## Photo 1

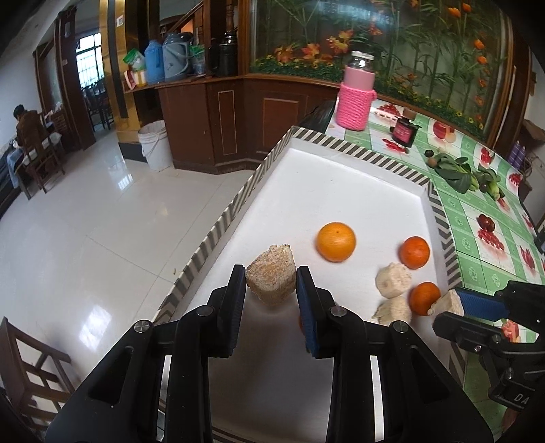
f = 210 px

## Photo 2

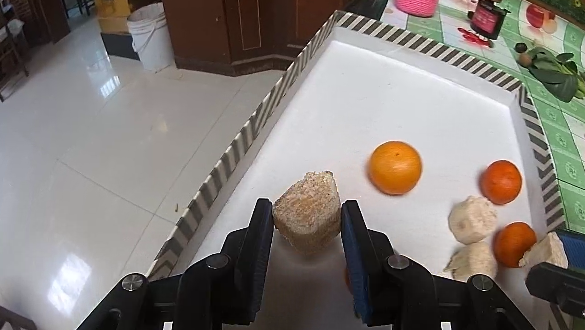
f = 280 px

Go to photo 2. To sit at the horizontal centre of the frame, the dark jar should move left.
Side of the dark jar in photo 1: right.
